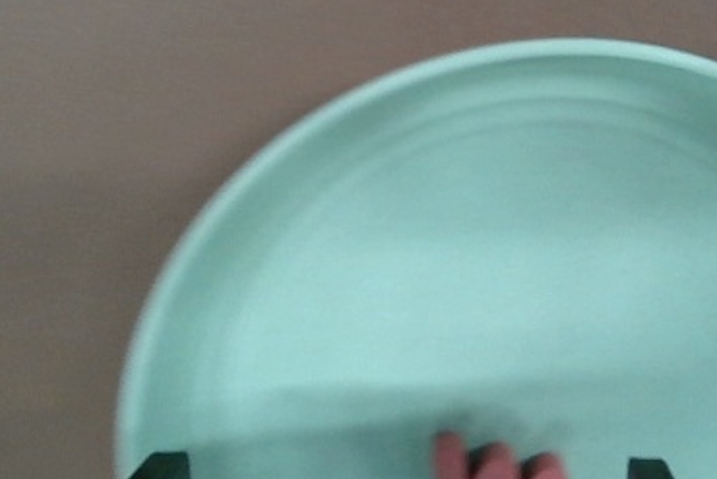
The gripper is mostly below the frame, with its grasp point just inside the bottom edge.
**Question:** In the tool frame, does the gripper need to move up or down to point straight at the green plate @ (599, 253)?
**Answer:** Up.

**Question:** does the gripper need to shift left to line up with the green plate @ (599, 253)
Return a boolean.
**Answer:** false

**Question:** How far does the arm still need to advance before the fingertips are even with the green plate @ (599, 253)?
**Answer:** About 1.1in.

